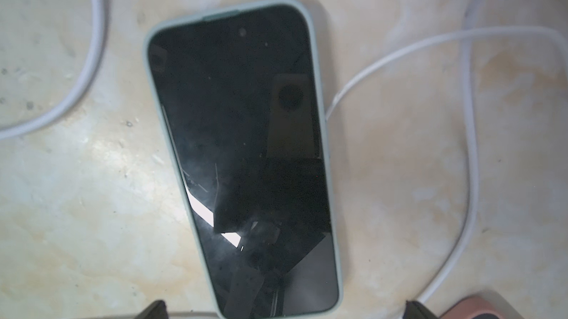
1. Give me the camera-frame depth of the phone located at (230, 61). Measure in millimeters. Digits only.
108
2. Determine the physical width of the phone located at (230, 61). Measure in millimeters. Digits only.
76
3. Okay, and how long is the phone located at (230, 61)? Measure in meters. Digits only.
0.154
